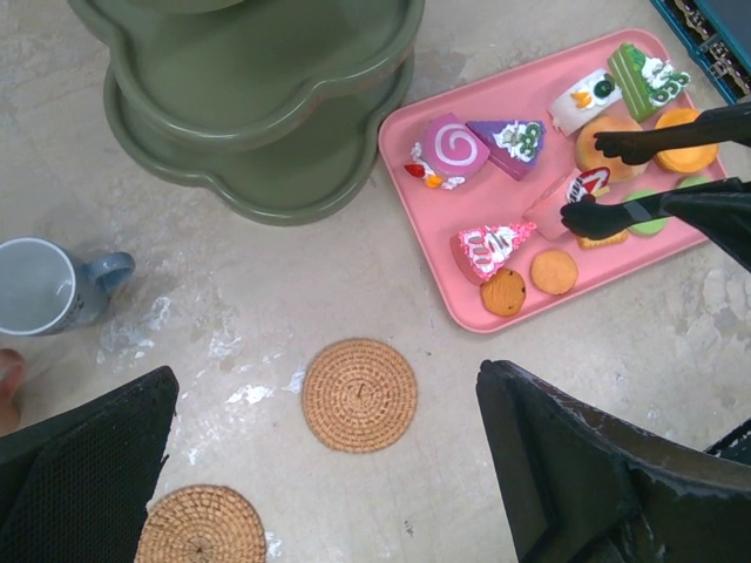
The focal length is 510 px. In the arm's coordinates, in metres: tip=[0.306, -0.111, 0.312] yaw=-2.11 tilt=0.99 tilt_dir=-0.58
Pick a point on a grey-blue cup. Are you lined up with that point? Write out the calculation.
Grey-blue cup: pixel (41, 292)
Spot straight below the gripper: (330, 370)
Offset right in the picture ~ -0.234 m
Offset up in the picture ~ 0.060 m
Picture right, in the arm's axes = (cos(yaw), sin(yaw)) = (cos(-2.11), sin(-2.11)) = (-0.513, -0.858)
Picture up, in the arm's axes = (-sin(yaw), cos(yaw)) = (0.858, -0.513)
Move = offset right * picture right + offset up * picture up = -0.234 * (-0.513, -0.858) + 0.060 * (0.858, -0.513) = (0.172, 0.170) m
Goal = tip + move = (0.306, -0.111) + (0.172, 0.170) = (0.478, 0.059) m
Distance to move = sqrt(0.172**2 + 0.170**2) = 0.242 m
Lined up (within 0.02 m)? 0.242 >= 0.02, so no
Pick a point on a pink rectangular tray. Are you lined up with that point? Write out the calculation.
Pink rectangular tray: pixel (491, 199)
Spot straight below the gripper: (330, 370)
Offset right in the picture ~ 0.148 m
Offset up in the picture ~ 0.158 m
Picture right, in the arm's axes = (cos(yaw), sin(yaw)) = (cos(-2.11), sin(-2.11)) = (-0.513, -0.858)
Picture up, in the arm's axes = (-sin(yaw), cos(yaw)) = (0.858, -0.513)
Move = offset right * picture right + offset up * picture up = 0.148 * (-0.513, -0.858) + 0.158 * (0.858, -0.513) = (0.060, -0.208) m
Goal = tip + move = (0.306, -0.111) + (0.060, -0.208) = (0.366, -0.319) m
Distance to move = sqrt(0.060**2 + (-0.208)**2) = 0.216 m
Lined up (within 0.02 m)? 0.216 >= 0.02, so no
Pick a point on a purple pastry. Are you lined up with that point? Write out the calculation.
Purple pastry: pixel (511, 137)
Spot straight below the gripper: (330, 370)
Offset right in the picture ~ 0.155 m
Offset up in the picture ~ 0.201 m
Picture right, in the arm's axes = (cos(yaw), sin(yaw)) = (cos(-2.11), sin(-2.11)) = (-0.513, -0.858)
Picture up, in the arm's axes = (-sin(yaw), cos(yaw)) = (0.858, -0.513)
Move = offset right * picture right + offset up * picture up = 0.155 * (-0.513, -0.858) + 0.201 * (0.858, -0.513) = (0.093, -0.236) m
Goal = tip + move = (0.306, -0.111) + (0.093, -0.236) = (0.399, -0.347) m
Distance to move = sqrt(0.093**2 + (-0.236)**2) = 0.254 m
Lined up (within 0.02 m)? 0.254 >= 0.02, so no
